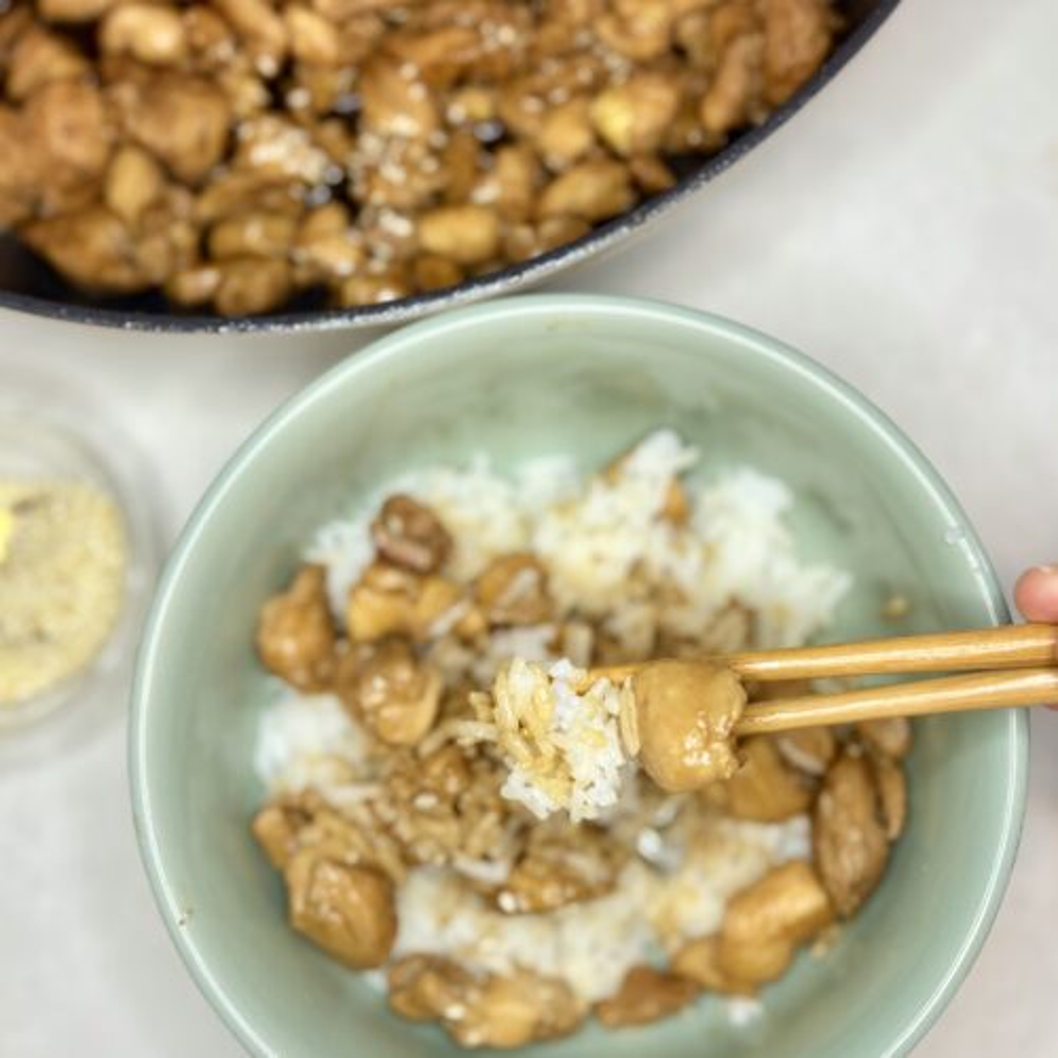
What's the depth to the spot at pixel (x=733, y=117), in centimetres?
about 47.4 cm

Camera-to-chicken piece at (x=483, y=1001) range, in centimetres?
about 44.7 cm

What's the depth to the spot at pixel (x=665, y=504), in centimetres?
about 47.4 cm

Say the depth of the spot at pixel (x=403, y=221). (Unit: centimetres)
about 48.0 cm

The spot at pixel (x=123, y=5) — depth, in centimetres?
about 48.4 cm

